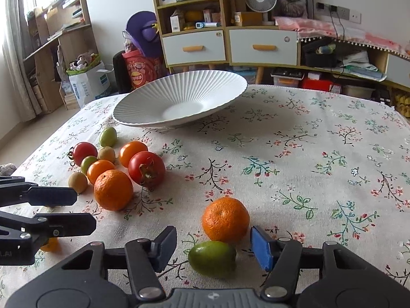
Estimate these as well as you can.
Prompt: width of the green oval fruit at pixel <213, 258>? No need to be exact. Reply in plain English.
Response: Roughly 3 centimeters.

